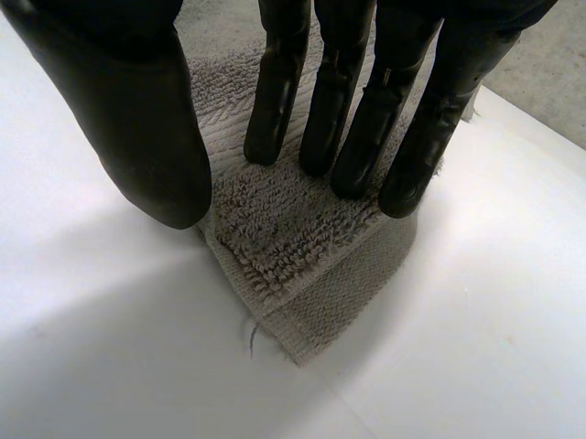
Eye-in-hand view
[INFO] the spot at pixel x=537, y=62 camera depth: 474 mm
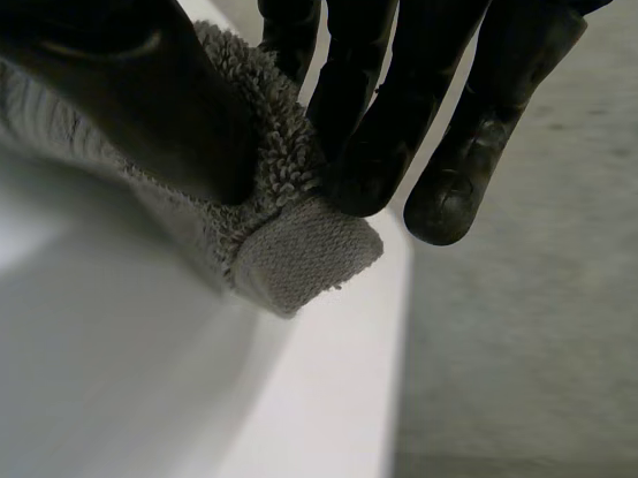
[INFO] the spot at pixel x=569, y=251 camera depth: 567 mm
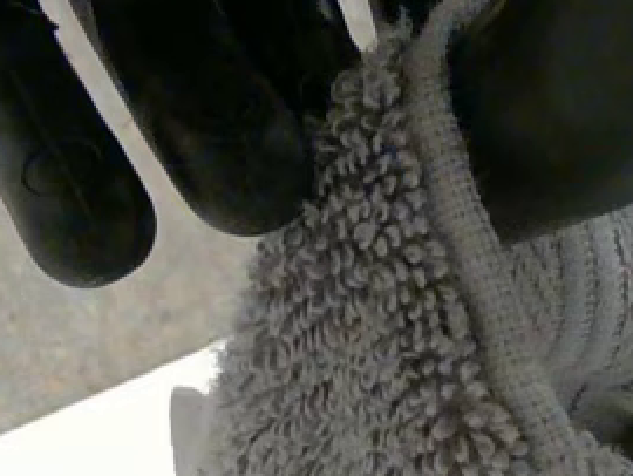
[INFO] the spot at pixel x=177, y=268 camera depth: 605 mm
